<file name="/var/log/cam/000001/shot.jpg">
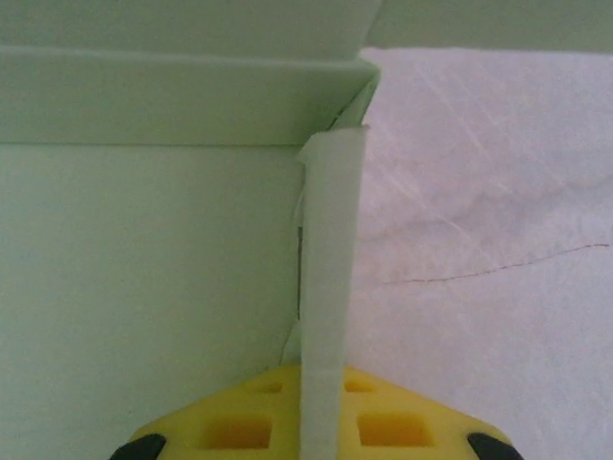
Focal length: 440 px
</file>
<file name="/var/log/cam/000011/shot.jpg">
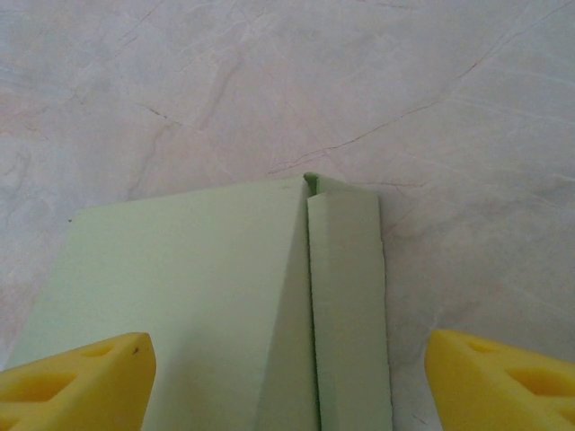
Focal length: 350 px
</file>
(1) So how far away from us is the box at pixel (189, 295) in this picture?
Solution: It's roughly 10.8 cm from the lens.
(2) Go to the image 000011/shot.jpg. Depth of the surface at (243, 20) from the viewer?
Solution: The surface at (243, 20) sits about 16.4 cm away.
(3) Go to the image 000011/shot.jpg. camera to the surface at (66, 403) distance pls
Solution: Maybe 6.1 cm.
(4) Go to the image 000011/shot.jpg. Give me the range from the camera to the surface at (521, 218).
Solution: Close to 10.3 cm.
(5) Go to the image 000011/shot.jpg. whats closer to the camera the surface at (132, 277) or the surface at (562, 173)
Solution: Should be the surface at (562, 173).
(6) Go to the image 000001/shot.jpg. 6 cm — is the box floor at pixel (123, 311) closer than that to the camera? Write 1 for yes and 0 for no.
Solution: 0
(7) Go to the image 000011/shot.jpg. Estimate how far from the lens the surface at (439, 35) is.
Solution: It's roughly 11.5 cm from the lens.
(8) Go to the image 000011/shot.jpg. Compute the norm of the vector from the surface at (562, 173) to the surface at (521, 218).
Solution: That's roughly 1.6 cm.
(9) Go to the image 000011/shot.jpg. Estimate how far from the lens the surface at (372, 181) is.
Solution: It's about 13.0 cm away.
